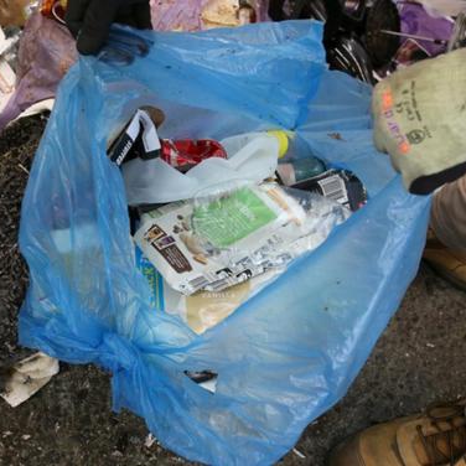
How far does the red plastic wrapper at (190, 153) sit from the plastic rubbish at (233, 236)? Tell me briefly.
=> Around 117 mm, point to point.
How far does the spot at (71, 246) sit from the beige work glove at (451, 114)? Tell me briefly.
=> Around 400 mm, point to point.
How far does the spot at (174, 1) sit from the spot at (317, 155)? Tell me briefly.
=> Around 340 mm, point to point.
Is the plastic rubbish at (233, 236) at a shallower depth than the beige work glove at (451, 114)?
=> no
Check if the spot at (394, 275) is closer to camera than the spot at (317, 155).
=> yes
